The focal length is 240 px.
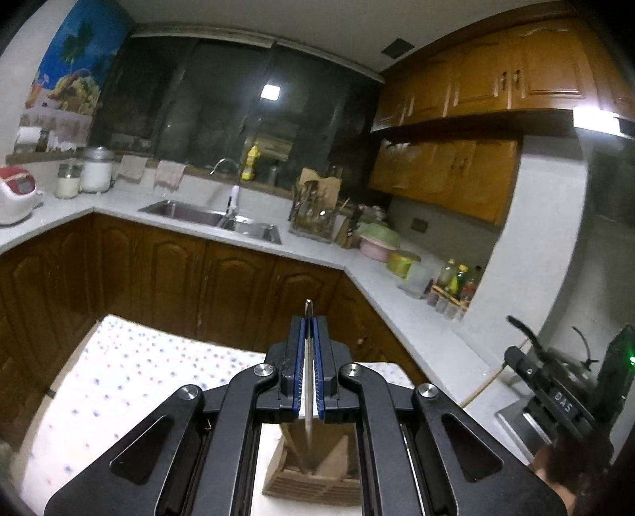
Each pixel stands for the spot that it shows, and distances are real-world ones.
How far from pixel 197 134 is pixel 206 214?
2.241 ft

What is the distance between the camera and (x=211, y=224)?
4.384 ft

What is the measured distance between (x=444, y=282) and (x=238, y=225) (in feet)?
3.915

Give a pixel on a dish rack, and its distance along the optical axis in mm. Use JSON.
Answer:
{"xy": [313, 210], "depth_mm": 1511}

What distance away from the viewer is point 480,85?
2.101 feet

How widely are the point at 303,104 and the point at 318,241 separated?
1067 mm

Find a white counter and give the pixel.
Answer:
(313, 246)

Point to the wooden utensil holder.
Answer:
(313, 472)

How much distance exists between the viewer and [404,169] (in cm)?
136.9

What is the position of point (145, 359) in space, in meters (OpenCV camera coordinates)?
(-0.318, 0.195, 0.382)

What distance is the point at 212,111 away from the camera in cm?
149.4

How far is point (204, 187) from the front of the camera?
1.511m

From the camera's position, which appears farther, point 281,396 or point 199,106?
point 199,106

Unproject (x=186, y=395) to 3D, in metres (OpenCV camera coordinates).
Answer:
(-0.035, 0.039, 0.058)

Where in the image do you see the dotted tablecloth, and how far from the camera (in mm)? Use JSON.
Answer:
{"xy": [131, 369], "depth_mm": 341}

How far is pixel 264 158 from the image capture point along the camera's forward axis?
1.589 meters

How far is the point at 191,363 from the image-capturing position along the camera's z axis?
429mm

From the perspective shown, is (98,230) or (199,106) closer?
(98,230)

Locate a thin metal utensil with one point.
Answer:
(308, 397)

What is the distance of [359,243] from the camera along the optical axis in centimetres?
174.1

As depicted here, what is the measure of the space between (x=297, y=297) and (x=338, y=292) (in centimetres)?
22.0

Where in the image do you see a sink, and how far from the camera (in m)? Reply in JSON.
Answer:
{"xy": [214, 218], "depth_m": 1.421}

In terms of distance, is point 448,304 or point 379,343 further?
point 448,304
